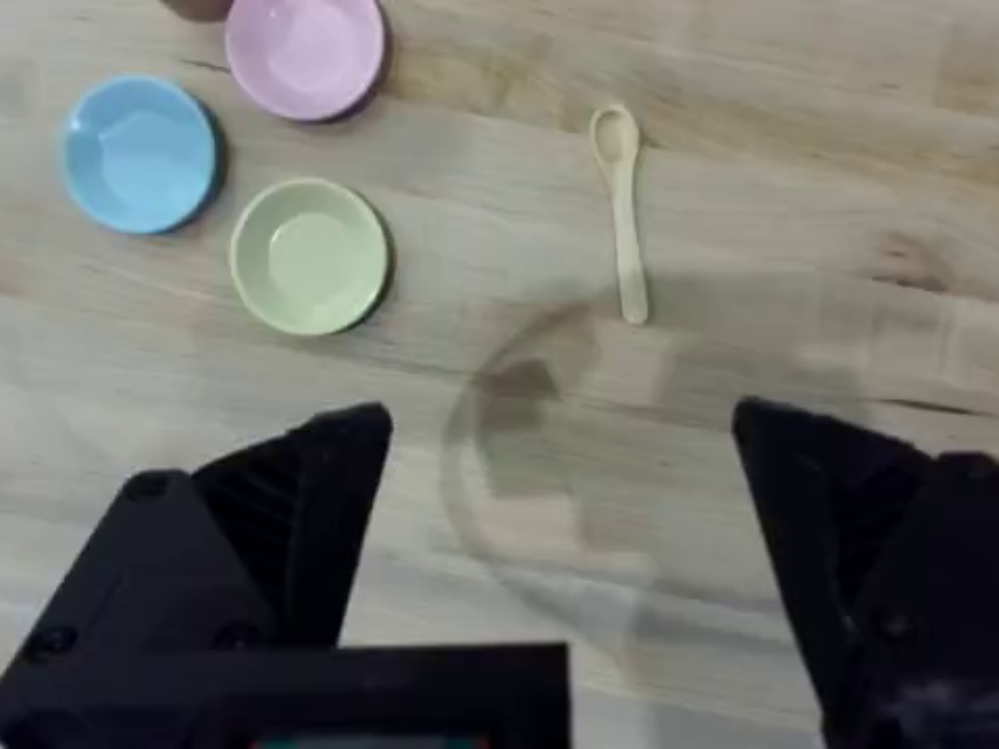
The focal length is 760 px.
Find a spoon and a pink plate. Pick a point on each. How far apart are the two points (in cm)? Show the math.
Spoon: pixel (615, 132), depth: about 38.3 cm
Pink plate: pixel (304, 42), depth: about 38.0 cm
Gap across the image: about 16.1 cm
Depth gap = 38.3 - 38.0 = 0.3 cm
Straight-line distance = sqrt(gap across the image^2 + depth gap^2) = sqrt(16.1^2 + 0.3^2) = 16.1 cm
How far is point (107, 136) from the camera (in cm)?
38.8
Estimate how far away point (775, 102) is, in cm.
38.3
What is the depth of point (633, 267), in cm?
38.5
